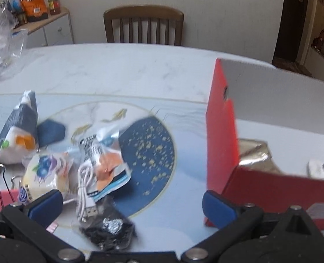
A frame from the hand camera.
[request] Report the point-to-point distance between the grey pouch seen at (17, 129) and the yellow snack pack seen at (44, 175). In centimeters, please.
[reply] 9.1
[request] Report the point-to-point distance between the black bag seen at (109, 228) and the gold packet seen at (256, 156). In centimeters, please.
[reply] 18.8
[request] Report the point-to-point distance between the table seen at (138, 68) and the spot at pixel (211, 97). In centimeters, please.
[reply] 24.3
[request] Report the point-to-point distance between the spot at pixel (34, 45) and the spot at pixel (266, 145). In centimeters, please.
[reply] 104.7
